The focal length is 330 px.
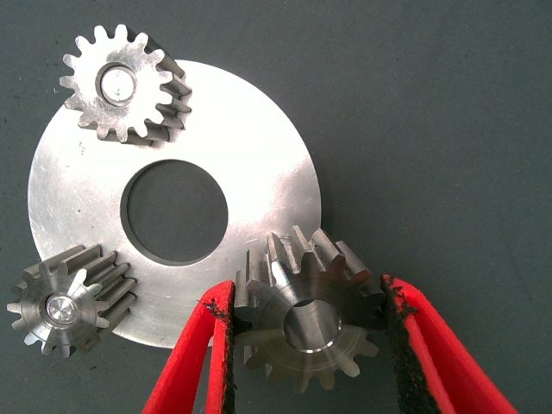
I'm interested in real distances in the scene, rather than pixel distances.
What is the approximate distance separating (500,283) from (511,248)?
0.065 ft

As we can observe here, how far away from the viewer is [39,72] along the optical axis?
15.2 cm

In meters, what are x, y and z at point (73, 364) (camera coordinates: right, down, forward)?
(-0.112, 0.087, 0.176)

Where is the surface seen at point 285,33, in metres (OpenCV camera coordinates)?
(0.002, -0.079, 0.154)

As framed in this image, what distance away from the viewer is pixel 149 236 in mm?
165

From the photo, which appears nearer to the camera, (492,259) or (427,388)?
(427,388)

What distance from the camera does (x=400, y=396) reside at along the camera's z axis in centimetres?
7.7

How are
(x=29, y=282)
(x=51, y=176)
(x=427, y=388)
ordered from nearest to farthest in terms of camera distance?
(x=427, y=388), (x=29, y=282), (x=51, y=176)

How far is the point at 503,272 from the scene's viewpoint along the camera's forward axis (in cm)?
17.7

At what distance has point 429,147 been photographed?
6.50 inches

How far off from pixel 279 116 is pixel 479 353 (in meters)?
0.168

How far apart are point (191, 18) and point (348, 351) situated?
15.3 cm

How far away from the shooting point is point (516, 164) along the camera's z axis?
169mm

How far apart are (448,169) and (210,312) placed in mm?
140

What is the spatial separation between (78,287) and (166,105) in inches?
3.25

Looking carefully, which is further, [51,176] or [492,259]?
[492,259]

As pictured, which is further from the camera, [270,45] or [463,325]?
[463,325]

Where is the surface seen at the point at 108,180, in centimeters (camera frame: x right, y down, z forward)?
(-8.1, -1.0, 15.5)

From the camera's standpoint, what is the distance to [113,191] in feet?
0.510

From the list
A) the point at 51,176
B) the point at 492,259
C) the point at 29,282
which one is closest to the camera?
the point at 29,282

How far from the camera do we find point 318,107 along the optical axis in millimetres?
159

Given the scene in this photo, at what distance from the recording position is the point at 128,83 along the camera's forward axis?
0.125m

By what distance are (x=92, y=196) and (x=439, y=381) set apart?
15.6 centimetres
